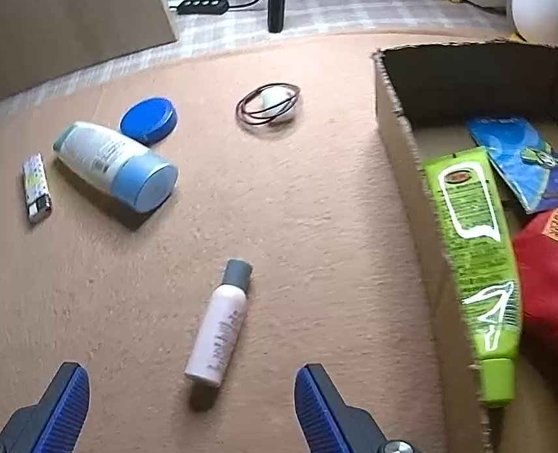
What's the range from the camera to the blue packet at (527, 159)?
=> 0.221 m
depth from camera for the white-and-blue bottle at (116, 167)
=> 0.269 m
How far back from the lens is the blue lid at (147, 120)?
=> 0.318 m
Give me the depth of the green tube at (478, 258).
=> 0.196 m
